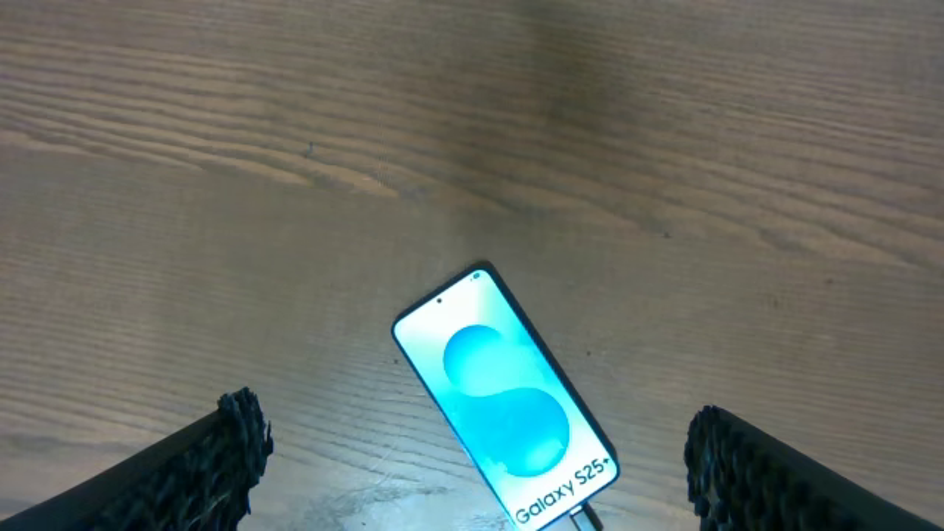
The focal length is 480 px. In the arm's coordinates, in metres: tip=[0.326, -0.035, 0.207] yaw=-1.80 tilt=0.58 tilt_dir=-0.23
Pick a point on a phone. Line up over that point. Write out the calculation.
Phone: at (525, 428)
Where the gripper would land: (473, 362)
Gap right in the image ≈ 0.032 m
Gap up in the image ≈ -0.040 m
Image right, in the arm's axes = (cos(yaw), sin(yaw)) = (cos(-1.80), sin(-1.80)) = (-0.227, -0.974)
Image up, in the arm's axes = (-sin(yaw), cos(yaw)) = (0.974, -0.227)
Move = gap right × image right + gap up × image up = 0.032 × (-0.227, -0.974) + (-0.040) × (0.974, -0.227) = (-0.046, -0.022) m
Target = tip + move = (0.326, -0.035) + (-0.046, -0.022) = (0.280, -0.057) m
Length of the move = √((-0.046)² + (-0.022)²) = 0.051 m
Lined up before the move (within 0.02 m)? 0.051 ≥ 0.02, so no
